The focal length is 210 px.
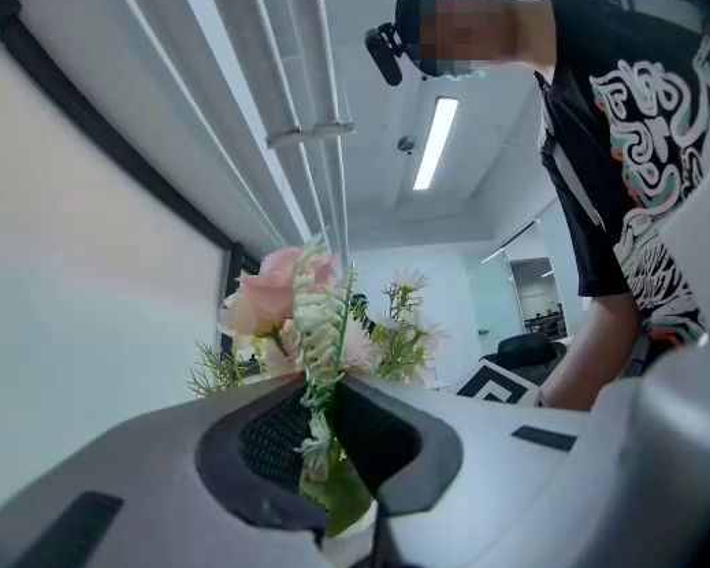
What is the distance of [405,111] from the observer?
1.906 meters

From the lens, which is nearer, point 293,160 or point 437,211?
point 293,160

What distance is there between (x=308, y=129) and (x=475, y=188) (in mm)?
3547

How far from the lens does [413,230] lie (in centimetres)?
359.4

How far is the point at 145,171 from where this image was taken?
1.753ft

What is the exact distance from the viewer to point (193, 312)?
36.29 inches

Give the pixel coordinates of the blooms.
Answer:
[285, 305]

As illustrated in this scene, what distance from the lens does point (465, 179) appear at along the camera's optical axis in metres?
3.068

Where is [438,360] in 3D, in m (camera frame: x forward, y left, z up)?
(2.947, -1.255, -1.137)

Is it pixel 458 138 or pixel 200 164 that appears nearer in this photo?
pixel 200 164

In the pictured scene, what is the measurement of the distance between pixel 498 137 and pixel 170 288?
12.461 ft

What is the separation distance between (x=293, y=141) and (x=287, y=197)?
547mm

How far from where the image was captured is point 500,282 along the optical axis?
10.787 feet

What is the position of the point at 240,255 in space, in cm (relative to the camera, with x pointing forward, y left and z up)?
(130.5, 80.6, 20.1)

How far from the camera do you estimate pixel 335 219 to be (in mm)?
1591

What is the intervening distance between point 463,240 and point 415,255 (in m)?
0.973

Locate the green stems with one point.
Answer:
(323, 455)

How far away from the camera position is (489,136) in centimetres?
219.9

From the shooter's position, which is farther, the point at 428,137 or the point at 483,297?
the point at 483,297
